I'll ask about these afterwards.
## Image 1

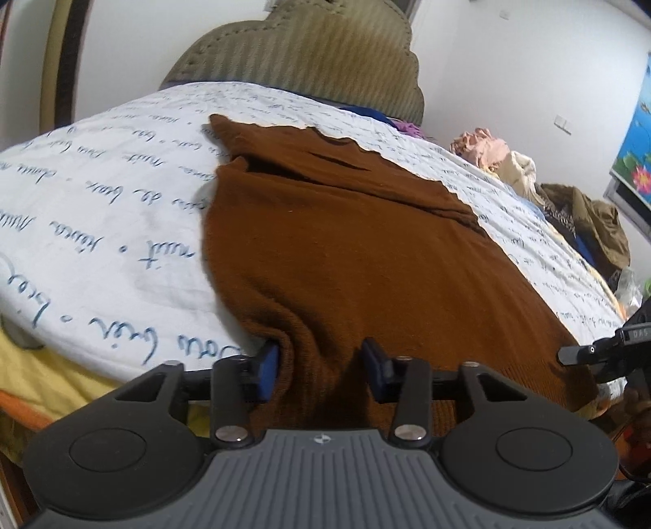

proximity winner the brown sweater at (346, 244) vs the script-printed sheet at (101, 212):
The script-printed sheet.
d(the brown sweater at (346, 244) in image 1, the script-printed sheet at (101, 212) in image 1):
0.189 m.
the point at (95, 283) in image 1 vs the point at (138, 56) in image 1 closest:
The point at (95, 283) in image 1.
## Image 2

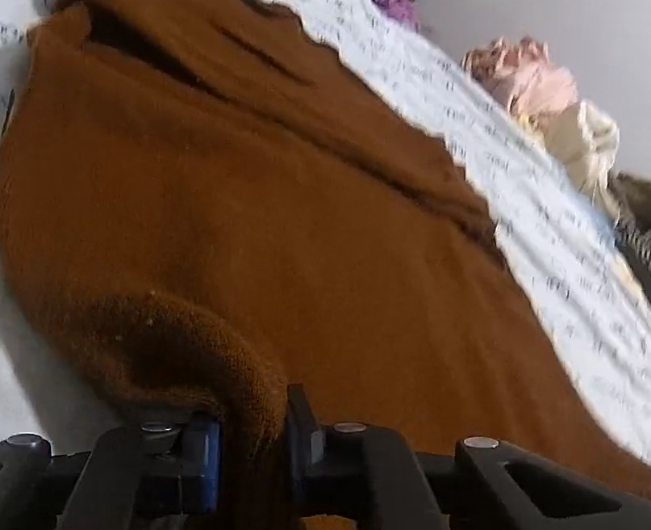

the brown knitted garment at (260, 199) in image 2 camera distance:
0.262 m.
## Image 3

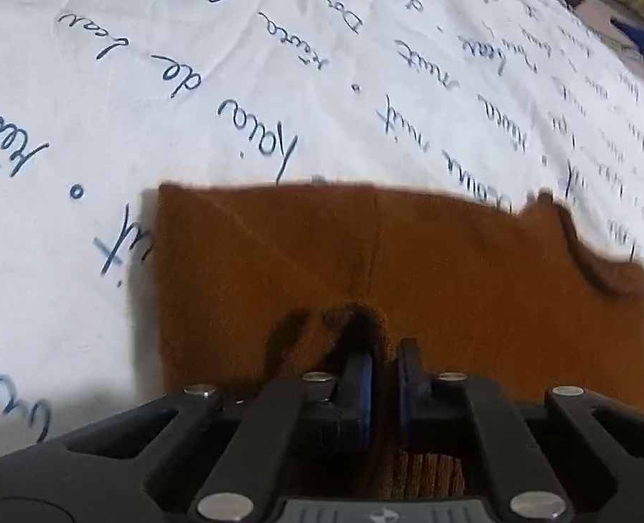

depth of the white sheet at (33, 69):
0.161 m.
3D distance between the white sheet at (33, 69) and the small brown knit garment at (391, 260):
0.153 m.
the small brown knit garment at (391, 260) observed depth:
0.207 m.
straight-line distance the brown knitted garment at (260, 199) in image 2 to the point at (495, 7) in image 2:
2.529 m.
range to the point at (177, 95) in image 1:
0.556 m.
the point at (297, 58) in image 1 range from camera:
1.228 m.
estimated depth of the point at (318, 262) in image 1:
0.207 m.
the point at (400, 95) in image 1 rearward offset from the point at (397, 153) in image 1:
1.268 m.
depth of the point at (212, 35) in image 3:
0.215 m.
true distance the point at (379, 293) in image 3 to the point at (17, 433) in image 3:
0.133 m.
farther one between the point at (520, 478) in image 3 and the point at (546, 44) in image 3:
The point at (546, 44) in image 3.
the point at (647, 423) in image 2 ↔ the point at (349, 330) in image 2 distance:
0.433 m.
